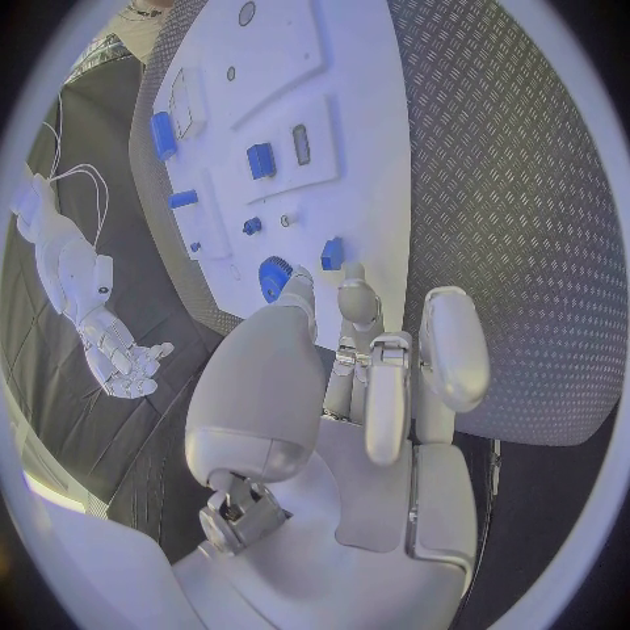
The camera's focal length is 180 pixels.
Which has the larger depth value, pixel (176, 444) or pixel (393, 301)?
pixel (176, 444)
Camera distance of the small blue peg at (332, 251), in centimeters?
14.1 centimetres
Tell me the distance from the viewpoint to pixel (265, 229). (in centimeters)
18.5 centimetres
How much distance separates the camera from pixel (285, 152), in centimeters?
11.8 centimetres
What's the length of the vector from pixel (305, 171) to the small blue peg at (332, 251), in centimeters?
5.6 centimetres
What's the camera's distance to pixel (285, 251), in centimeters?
19.0 centimetres
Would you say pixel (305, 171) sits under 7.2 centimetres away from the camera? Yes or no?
no
